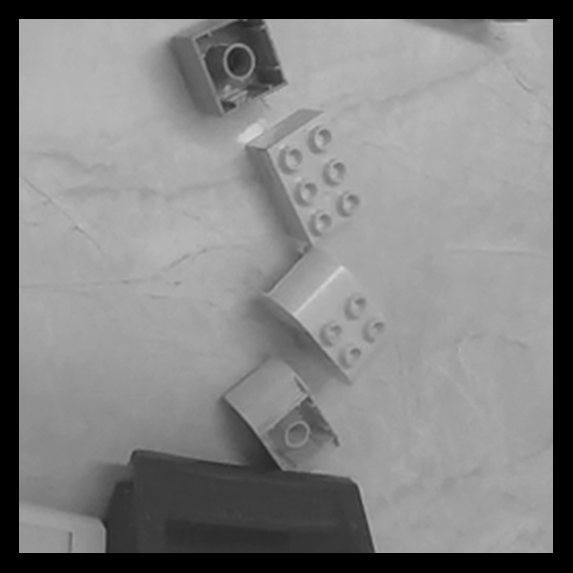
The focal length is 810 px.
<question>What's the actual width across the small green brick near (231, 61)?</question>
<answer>0.036 m</answer>
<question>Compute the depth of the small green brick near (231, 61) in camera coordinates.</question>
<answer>0.316 m</answer>
